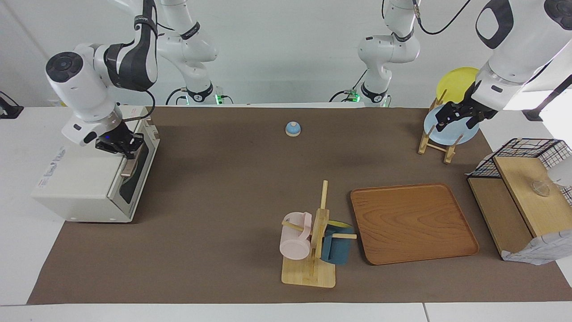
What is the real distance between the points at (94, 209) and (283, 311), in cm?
61.8
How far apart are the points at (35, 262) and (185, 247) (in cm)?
44.4
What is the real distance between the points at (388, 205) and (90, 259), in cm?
97.7
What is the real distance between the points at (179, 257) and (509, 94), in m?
0.947
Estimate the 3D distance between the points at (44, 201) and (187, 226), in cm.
38.7
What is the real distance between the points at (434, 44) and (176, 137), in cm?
161.1
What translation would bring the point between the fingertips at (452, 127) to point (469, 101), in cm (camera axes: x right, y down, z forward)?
-3.2, -4.9, -11.8
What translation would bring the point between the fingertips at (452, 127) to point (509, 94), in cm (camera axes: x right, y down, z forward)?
-1.0, -4.4, -20.8
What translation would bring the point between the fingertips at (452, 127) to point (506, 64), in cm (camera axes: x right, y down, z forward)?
-3.0, -10.0, -22.4
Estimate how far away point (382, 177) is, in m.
1.034
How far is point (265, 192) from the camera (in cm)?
99.1
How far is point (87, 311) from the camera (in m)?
0.761
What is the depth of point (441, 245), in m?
0.884
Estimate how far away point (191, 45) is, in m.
1.067
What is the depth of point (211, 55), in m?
1.113
